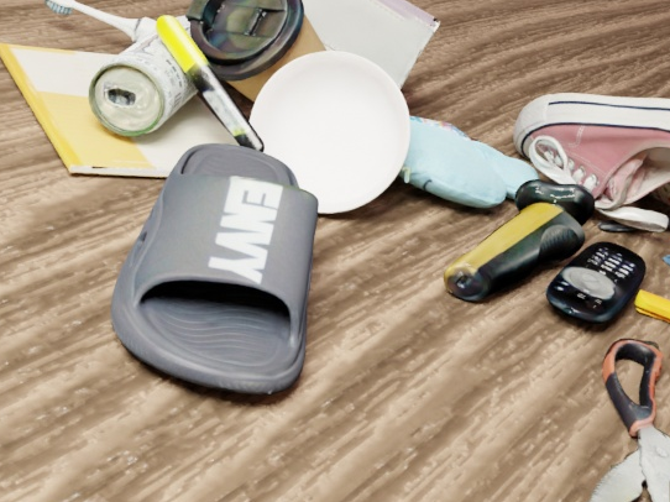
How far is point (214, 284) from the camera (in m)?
0.640
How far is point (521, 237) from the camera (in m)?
0.794
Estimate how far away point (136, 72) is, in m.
0.830
